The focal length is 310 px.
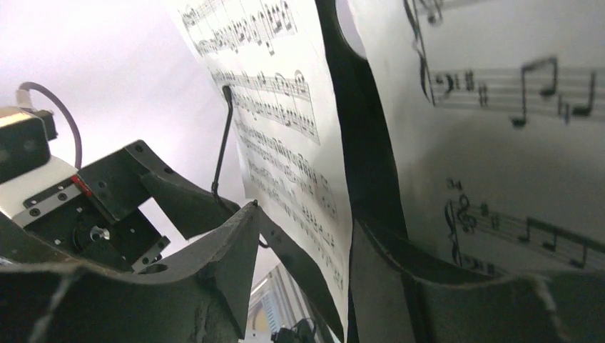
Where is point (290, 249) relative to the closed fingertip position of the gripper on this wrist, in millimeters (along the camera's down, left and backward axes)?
(41, 9, -83)

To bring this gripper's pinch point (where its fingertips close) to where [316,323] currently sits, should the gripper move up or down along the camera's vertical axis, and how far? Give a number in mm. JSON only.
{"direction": "down", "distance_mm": 347}

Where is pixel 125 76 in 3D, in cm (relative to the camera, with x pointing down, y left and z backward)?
(-18.2, 34.6, -58.7)

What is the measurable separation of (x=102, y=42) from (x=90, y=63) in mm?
48

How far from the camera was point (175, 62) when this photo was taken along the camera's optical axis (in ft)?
1.963

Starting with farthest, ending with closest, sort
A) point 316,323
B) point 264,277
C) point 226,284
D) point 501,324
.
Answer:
point 264,277 > point 316,323 > point 226,284 > point 501,324

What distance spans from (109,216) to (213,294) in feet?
0.722

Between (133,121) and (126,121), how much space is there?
13 millimetres

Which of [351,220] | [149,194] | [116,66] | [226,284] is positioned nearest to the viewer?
[226,284]

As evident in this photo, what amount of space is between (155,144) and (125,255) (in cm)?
47.9

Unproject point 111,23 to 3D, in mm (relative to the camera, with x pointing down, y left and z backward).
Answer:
(-262, 344, -541)

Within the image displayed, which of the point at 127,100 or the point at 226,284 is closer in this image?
the point at 226,284

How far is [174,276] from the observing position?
0.205ft

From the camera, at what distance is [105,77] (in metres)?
0.579

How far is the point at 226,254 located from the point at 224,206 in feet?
0.568

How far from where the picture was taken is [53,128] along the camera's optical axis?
240 mm

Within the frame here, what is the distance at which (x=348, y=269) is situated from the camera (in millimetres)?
152

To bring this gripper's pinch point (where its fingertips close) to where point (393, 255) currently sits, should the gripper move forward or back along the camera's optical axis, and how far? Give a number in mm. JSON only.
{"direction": "back", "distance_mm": 66}

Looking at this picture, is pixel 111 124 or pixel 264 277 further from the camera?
pixel 264 277

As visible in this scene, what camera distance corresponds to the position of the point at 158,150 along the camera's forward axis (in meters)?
0.680

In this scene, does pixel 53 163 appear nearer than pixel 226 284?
No

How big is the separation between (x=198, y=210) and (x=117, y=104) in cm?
47.7

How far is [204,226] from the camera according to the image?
0.887 feet

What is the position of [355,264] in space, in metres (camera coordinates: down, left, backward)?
(0.036, -0.019, -0.118)

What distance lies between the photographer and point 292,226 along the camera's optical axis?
8.40 inches

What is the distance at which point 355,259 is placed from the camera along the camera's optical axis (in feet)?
0.388

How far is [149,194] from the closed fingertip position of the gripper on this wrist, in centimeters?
18.5
